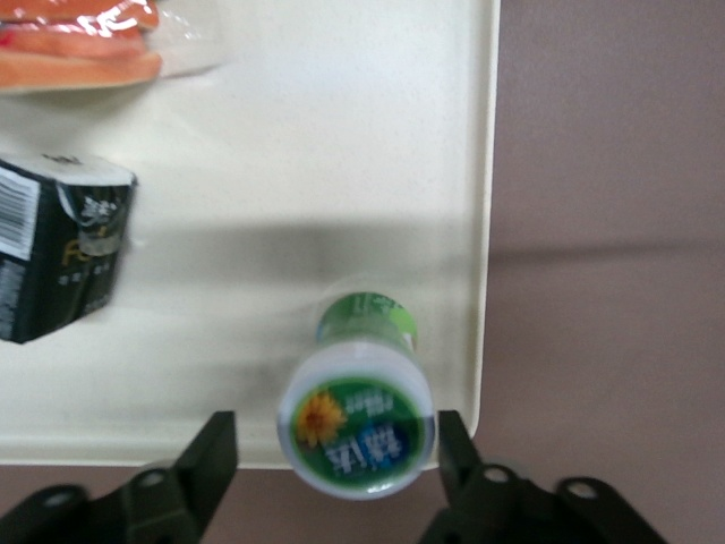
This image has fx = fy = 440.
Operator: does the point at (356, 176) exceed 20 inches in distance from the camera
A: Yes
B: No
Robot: B
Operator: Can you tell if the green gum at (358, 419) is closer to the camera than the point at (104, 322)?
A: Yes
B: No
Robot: A
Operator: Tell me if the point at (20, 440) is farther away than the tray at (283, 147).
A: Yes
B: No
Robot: A
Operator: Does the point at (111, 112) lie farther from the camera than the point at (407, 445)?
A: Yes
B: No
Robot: A
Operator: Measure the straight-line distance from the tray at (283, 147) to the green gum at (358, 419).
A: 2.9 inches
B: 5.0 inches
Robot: B
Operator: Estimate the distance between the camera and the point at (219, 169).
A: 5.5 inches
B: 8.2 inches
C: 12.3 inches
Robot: B
